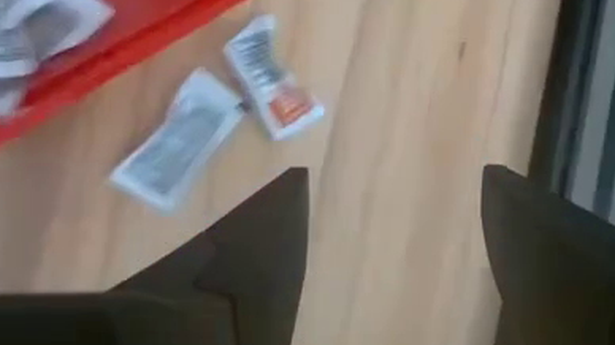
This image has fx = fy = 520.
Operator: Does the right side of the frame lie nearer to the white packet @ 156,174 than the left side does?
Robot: no
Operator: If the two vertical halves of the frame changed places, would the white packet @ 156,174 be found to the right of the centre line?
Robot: yes
